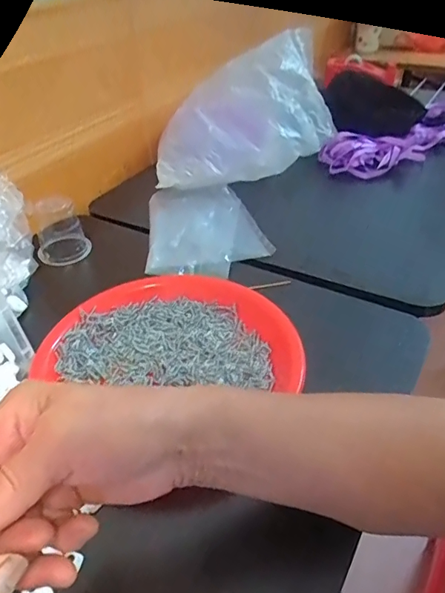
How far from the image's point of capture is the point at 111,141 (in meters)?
0.706

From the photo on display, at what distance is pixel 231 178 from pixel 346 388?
331 millimetres

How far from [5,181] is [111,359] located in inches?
8.70

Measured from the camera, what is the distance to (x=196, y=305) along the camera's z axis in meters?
0.489

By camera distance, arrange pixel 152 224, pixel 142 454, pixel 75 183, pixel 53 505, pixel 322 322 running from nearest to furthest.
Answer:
pixel 142 454
pixel 53 505
pixel 322 322
pixel 152 224
pixel 75 183

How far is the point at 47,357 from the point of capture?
0.425m

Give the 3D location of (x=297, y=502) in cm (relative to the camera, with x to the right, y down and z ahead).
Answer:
(4.5, 12.4, 28.7)

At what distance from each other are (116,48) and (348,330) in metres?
0.526

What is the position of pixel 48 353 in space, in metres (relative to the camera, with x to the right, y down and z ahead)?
(-0.156, 0.051, 0.428)

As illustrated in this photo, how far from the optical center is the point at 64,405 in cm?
22.5

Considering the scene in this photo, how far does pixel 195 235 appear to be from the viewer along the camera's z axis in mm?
601

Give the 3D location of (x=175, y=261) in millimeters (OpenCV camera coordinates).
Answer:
(-55, -41, 552)

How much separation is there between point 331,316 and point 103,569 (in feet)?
1.087

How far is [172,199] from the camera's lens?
2.116 feet

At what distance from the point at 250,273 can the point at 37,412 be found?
1.210 feet

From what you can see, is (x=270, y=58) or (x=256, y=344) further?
(x=270, y=58)

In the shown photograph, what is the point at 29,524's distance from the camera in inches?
8.98

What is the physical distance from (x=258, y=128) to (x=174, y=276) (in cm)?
28.8

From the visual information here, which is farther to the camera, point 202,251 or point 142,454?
point 202,251

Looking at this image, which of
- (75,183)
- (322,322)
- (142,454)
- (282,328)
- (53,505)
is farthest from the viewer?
(75,183)

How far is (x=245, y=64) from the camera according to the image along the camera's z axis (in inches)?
26.62

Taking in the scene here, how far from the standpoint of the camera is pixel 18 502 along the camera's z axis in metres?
0.213

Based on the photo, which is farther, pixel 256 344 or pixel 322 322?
pixel 322 322
